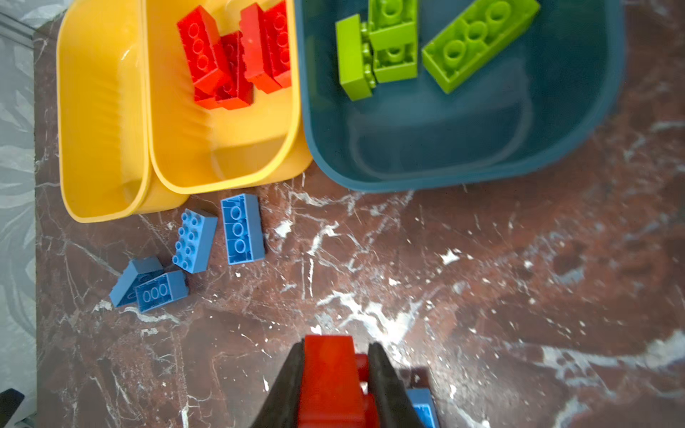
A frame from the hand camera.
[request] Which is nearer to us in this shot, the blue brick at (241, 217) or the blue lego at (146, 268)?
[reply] That would be the blue brick.
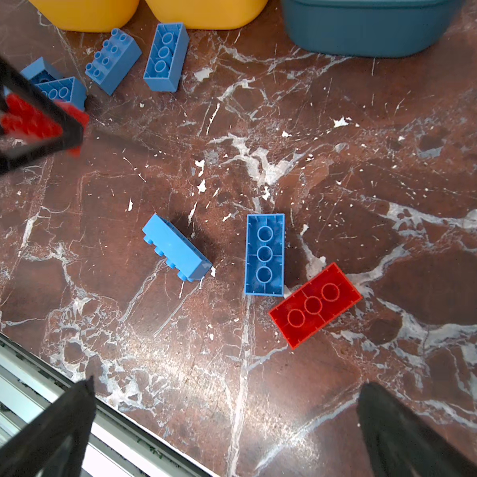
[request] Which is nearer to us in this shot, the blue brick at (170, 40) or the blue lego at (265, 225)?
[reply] That would be the blue lego.
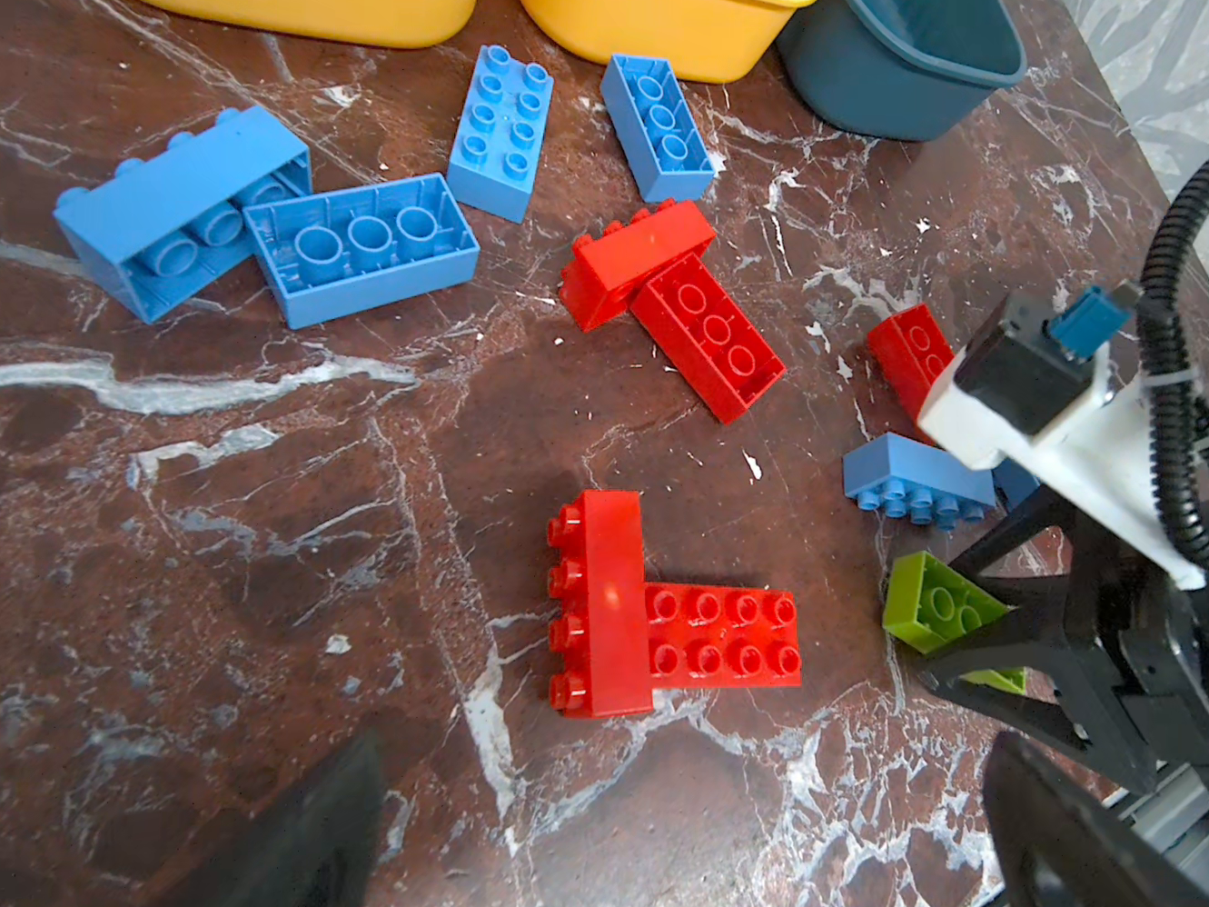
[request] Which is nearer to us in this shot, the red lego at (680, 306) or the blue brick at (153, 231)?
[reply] That would be the blue brick.
